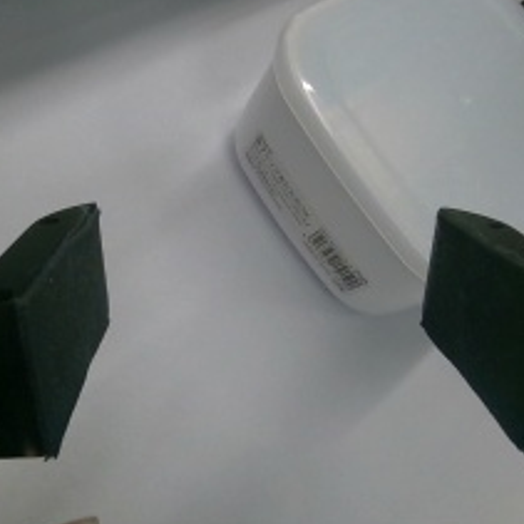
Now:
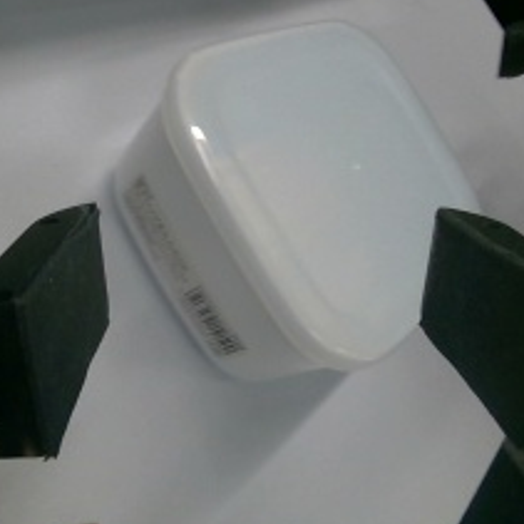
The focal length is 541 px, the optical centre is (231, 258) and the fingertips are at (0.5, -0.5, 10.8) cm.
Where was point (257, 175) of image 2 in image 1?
[367, 119]
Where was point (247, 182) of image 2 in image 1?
[358, 127]
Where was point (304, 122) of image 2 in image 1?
[410, 63]
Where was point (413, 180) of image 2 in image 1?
out of view
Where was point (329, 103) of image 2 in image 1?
[435, 39]
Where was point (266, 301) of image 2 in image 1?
[385, 235]
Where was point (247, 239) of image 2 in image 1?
[362, 180]
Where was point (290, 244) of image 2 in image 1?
[405, 180]
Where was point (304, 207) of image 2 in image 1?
[416, 144]
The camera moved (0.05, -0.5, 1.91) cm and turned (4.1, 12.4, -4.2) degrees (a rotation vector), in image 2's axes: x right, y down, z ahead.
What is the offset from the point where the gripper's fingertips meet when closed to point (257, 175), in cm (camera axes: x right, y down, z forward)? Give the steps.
In image 1: (367, 119)
Lens distortion: small
Without the rotation = (367, 119) rotated by (-4.1, -12.4, 4.2) degrees = (254, 169)
Shift in y = 169 - 175 = -6 px, too small to triangulate
Estimated depth ≈ 16.0 cm
Right of the camera = (x - centre x) * depth / focal length = (257 - 231) * 16.0 / 541 = 0.8 cm
Down from the camera = (y - centre y) * depth / focal length = (175 - 258) * 16.0 / 541 = -2.5 cm
Offset = (right, down, depth) - fingertips = (0.8, -2.5, 16.0) - (0.5, -0.5, 10.8) = (0.3, -2.0, 5.2) cm
Would the fingertips close on that exact spot? no
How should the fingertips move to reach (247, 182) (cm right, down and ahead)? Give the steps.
In image 1: (358, 127)
Lens distortion: small
Without the rotation = (358, 127) rotated by (-4.1, -12.4, 4.2) degrees = (245, 175)
Shift in y = 175 - 182 = -7 px, too small to triangulate
Estimated depth ≈ 15.8 cm
Right of the camera = (x - centre x) * depth / focal length = (247 - 231) * 15.8 / 541 = 0.5 cm
Down from the camera = (y - centre y) * depth / focal length = (182 - 258) * 15.8 / 541 = -2.2 cm
Offset = (right, down, depth) - fingertips = (0.5, -2.2, 15.8) - (0.5, -0.5, 10.8) = (0.0, -1.7, 5.0) cm
Would the fingertips close on that exact spot? no
